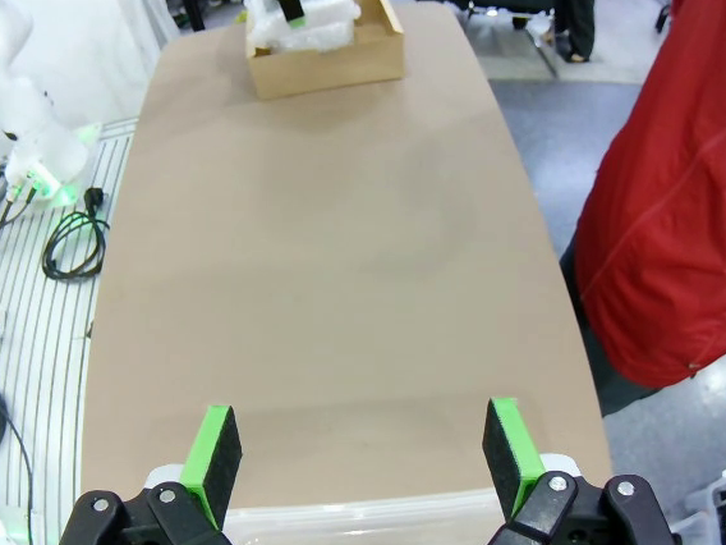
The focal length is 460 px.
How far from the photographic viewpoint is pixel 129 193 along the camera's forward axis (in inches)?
25.16

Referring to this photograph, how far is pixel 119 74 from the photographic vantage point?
5.611 feet

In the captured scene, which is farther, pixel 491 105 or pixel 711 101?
pixel 491 105

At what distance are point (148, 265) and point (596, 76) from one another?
2.392 m

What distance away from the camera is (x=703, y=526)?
3.204 feet

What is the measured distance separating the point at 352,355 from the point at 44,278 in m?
0.637

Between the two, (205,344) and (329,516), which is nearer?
(329,516)

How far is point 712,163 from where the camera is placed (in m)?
0.365

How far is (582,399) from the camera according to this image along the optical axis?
460 millimetres

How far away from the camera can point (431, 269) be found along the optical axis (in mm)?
548

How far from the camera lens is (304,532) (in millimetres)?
386

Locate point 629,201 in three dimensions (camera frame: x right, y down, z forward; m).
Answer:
(0.322, -0.087, 0.495)

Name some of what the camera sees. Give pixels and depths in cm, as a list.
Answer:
- box [329,49]: 65.7 cm
- brown tabletop [329,260]: 56.2 cm

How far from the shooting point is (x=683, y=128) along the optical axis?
40.3cm

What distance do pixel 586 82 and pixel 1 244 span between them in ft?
8.162

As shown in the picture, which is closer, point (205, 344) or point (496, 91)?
point (205, 344)

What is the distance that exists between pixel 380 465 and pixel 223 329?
0.774ft

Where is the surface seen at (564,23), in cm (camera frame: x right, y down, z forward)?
(106.8, -131.9, 206.1)
